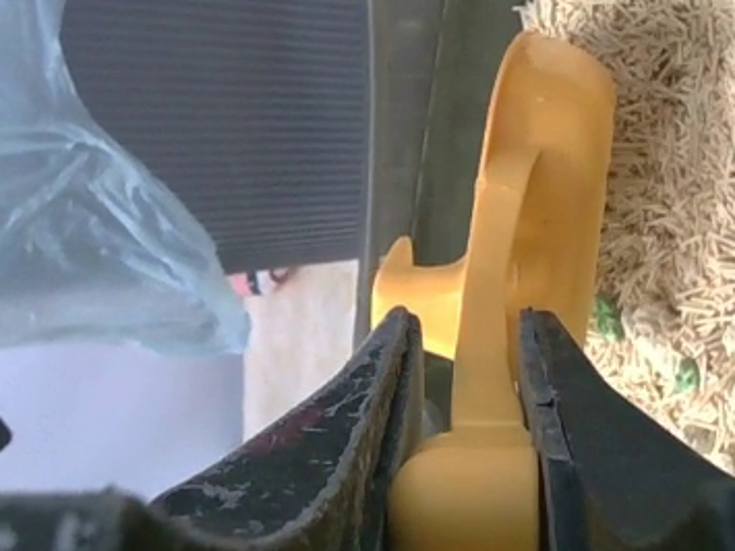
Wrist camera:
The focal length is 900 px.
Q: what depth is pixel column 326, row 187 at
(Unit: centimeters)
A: About 45.0cm.
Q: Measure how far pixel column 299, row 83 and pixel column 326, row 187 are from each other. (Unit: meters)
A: Around 0.054m, point to point.
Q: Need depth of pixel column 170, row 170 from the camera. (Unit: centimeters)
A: The depth is 39.6cm.
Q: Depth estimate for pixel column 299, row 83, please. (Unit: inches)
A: It's 16.7in away.
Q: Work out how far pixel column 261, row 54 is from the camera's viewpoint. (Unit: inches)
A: The camera is 16.2in from pixel column 261, row 54.
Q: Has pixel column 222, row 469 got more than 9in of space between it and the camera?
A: No
